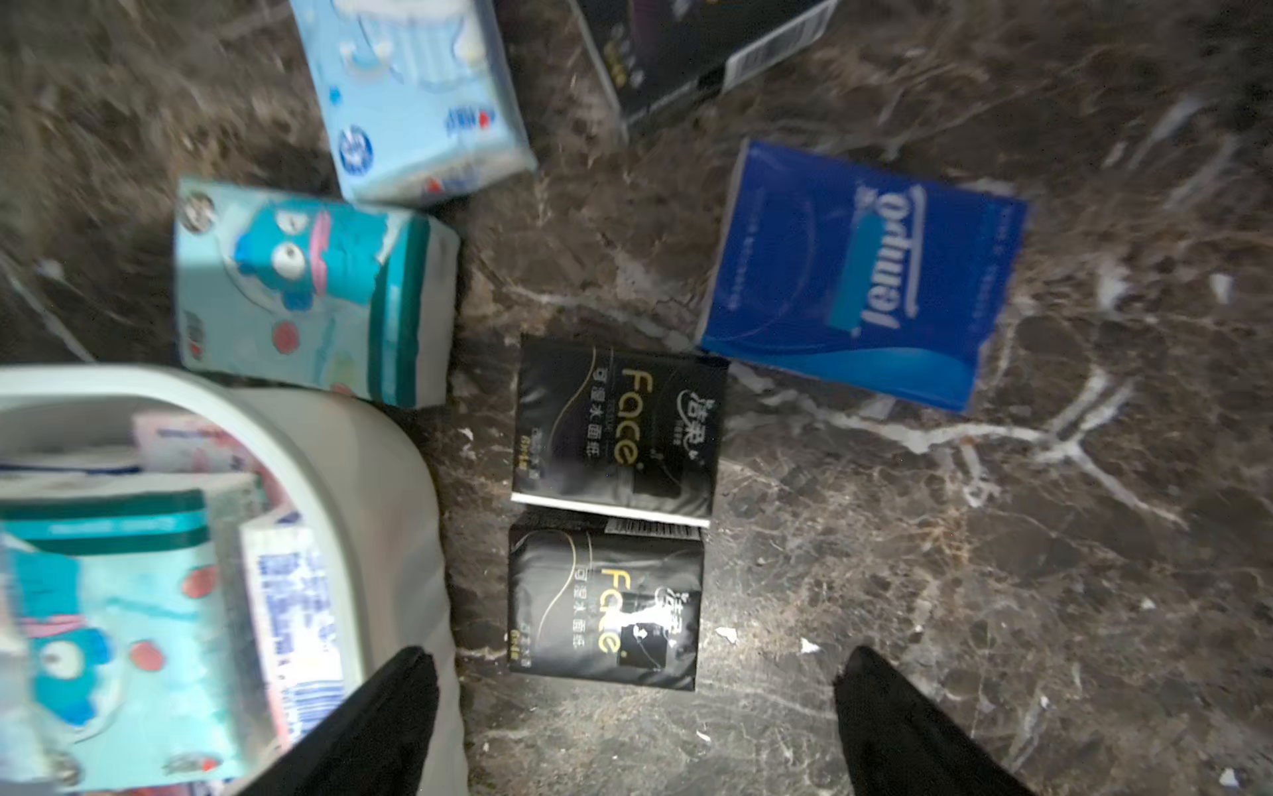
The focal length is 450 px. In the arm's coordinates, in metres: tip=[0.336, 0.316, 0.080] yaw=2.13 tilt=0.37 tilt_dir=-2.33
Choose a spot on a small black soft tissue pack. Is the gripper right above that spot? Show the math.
Small black soft tissue pack: pixel (606, 605)
Where the gripper would land: (646, 565)
Gap right in the image ≈ -0.012 m
Gap up in the image ≈ -0.014 m
Image right, in the arm's axes = (cos(yaw), sin(yaw)) = (cos(2.13), sin(2.13)) = (-0.531, 0.848)
Image up, in the arm's axes = (-sin(yaw), cos(yaw)) = (-0.848, -0.531)
Move = gap right × image right + gap up × image up = -0.012 × (-0.531, 0.848) + (-0.014) × (-0.848, -0.531) = (0.018, -0.003) m
Goal = tip + move = (0.336, 0.316) + (0.018, -0.003) = (0.354, 0.313) m
Distance to move = √(0.018² + (-0.003)²) = 0.018 m
Lined up (within 0.02 m)? 0.018 < 0.02, so yes
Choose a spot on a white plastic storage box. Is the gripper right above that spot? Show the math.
White plastic storage box: pixel (385, 483)
Where the gripper would land: (646, 565)
Gap right in the image ≈ -0.072 m
Gap up in the image ≈ 0.026 m
Image right, in the arm's axes = (cos(yaw), sin(yaw)) = (cos(2.13), sin(2.13)) = (-0.531, 0.848)
Image up, in the arm's axes = (-sin(yaw), cos(yaw)) = (-0.848, -0.531)
Move = gap right × image right + gap up × image up = -0.072 × (-0.531, 0.848) + 0.026 × (-0.848, -0.531) = (0.016, -0.075) m
Goal = tip + move = (0.336, 0.316) + (0.016, -0.075) = (0.352, 0.241) m
Distance to move = √(0.016² + (-0.075)²) = 0.077 m
Lined up (within 0.02 m)? 0.077 ≥ 0.02, so no
